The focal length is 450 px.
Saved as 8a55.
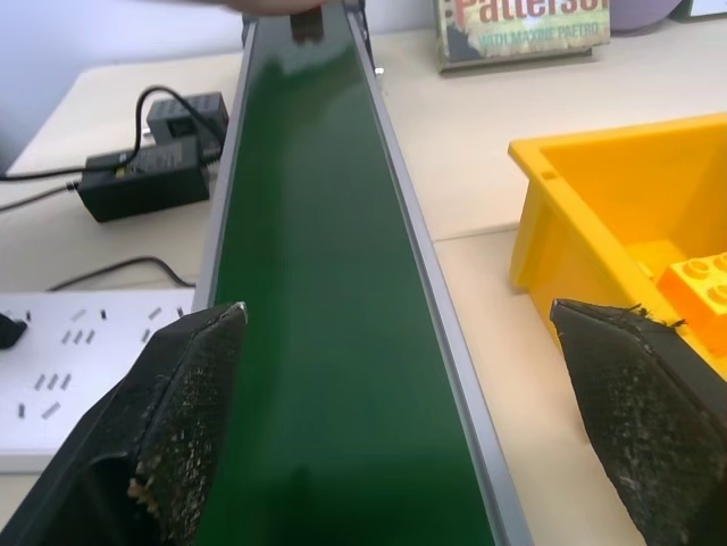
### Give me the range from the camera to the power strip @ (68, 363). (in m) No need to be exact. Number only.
0.22

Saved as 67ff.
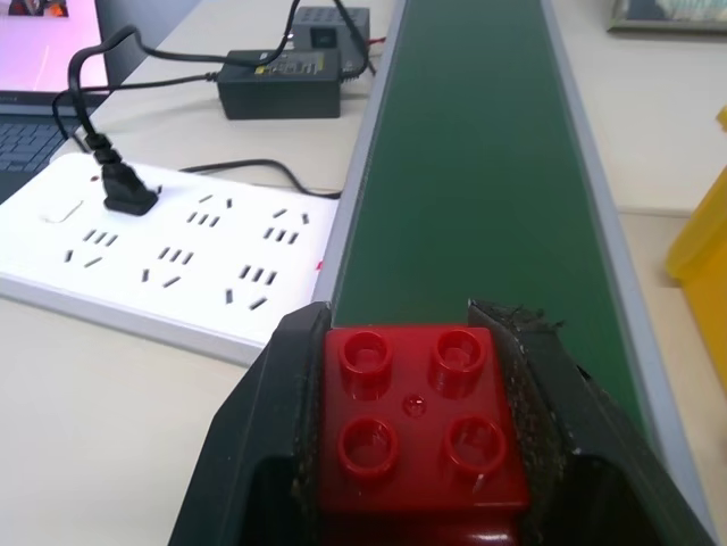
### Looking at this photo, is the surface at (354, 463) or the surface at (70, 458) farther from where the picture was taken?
surface at (70, 458)

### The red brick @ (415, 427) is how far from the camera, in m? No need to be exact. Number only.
0.07

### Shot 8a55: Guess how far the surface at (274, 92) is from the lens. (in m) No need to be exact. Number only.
0.30

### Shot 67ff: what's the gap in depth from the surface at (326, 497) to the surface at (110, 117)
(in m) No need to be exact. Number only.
0.28

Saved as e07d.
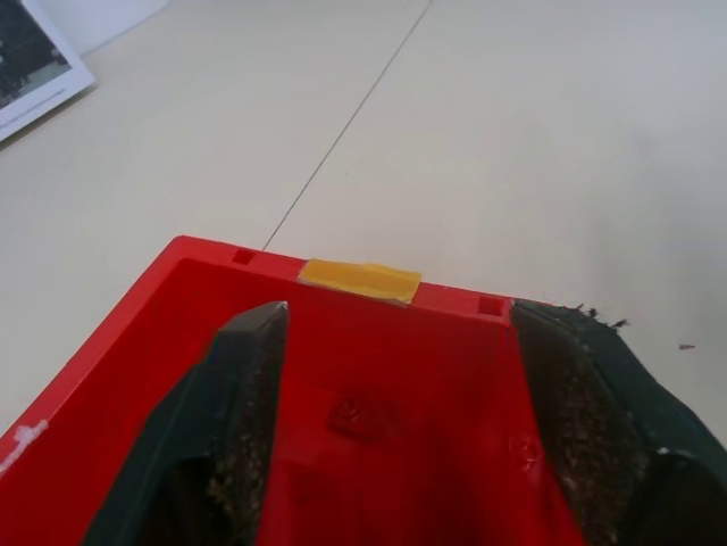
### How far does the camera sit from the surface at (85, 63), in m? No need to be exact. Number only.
0.52

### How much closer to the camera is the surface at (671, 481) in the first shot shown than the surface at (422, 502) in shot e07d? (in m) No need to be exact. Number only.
0.10

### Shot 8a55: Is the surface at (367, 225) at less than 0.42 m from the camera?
Yes

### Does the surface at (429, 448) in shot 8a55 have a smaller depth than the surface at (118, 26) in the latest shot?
Yes

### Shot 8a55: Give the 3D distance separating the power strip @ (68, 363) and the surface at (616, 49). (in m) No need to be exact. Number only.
0.58

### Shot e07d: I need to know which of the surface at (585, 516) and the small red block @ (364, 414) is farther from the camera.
small red block @ (364, 414)

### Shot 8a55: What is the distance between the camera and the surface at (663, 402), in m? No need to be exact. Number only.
0.07

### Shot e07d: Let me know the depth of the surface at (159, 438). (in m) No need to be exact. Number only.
0.06

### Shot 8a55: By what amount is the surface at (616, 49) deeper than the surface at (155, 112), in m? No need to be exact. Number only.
0.10

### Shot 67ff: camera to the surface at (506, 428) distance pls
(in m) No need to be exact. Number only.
0.07

